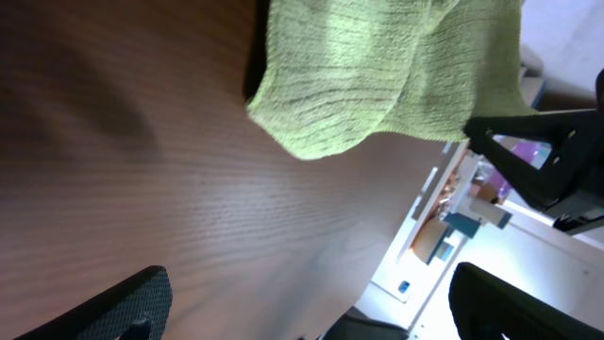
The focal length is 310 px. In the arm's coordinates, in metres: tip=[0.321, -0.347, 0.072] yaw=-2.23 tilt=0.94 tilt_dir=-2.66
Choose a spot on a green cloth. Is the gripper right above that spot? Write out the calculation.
Green cloth: pixel (401, 66)
Where the gripper would land: (157, 165)
Error right in the picture: about 0.173 m
Error up in the picture: about -0.014 m (as if seen from straight overhead; perspective puts the point's pixel above the landing spot)
Picture right, in the arm's axes = (cos(yaw), sin(yaw)) = (cos(-2.23), sin(-2.23)) = (-0.612, -0.790)
Picture up, in the arm's axes = (-sin(yaw), cos(yaw)) = (0.790, -0.612)
Move = error right * picture right + error up * picture up = 0.173 * (-0.612, -0.790) + (-0.014) * (0.790, -0.612) = (-0.117, -0.128) m
New position = tip + move = (0.321, -0.347) + (-0.117, -0.128) = (0.204, -0.475) m
Distance to move = sqrt((-0.117)^2 + (-0.128)^2) = 0.173 m
Lined up (within 0.02 m)? 0.173 >= 0.02, so no
